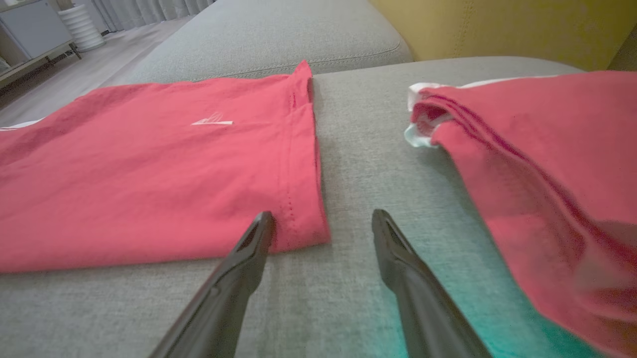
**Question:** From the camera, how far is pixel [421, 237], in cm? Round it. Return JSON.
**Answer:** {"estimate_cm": 10}

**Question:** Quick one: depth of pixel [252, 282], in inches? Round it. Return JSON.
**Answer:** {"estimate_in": 3}

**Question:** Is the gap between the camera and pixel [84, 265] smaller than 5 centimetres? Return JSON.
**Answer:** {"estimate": false}

